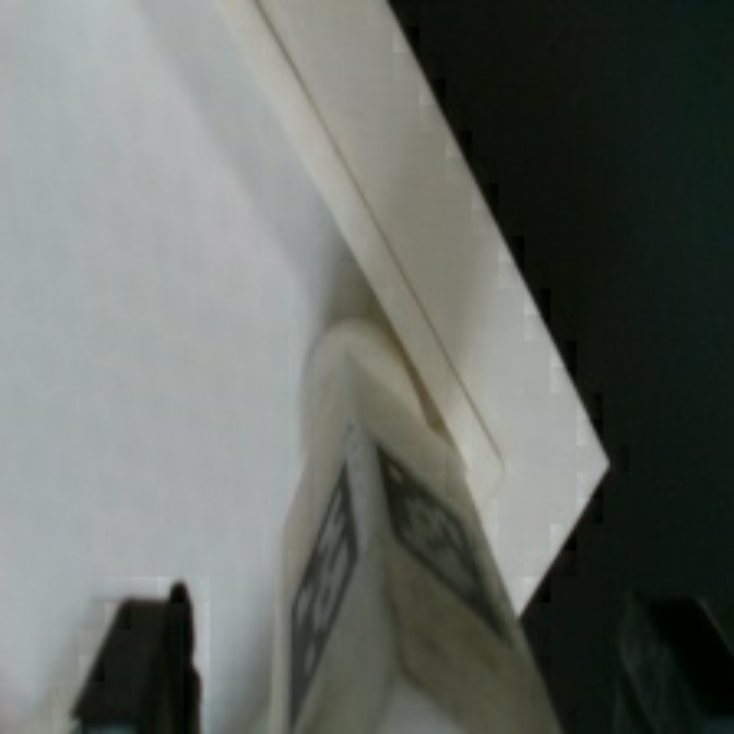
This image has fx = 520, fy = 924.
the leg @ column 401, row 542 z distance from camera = 0.08 m.
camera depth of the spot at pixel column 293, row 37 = 0.11 m.
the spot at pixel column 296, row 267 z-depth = 0.15 m.
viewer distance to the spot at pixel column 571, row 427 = 0.13 m.
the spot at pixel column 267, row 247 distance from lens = 0.15 m.
